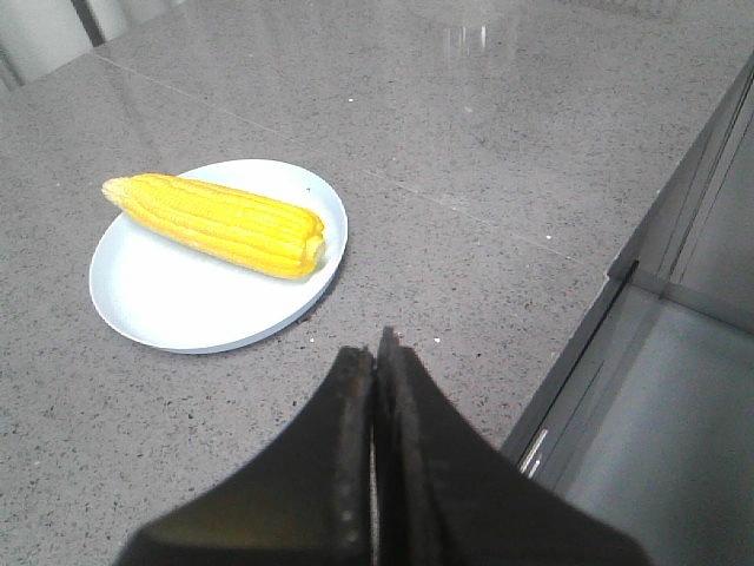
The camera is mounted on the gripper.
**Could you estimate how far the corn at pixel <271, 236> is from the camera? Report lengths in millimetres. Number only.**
379

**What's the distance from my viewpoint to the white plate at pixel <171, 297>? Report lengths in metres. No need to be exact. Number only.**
0.41

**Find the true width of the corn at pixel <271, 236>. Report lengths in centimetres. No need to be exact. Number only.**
5

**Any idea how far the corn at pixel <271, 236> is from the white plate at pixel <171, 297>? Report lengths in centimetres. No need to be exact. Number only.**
9

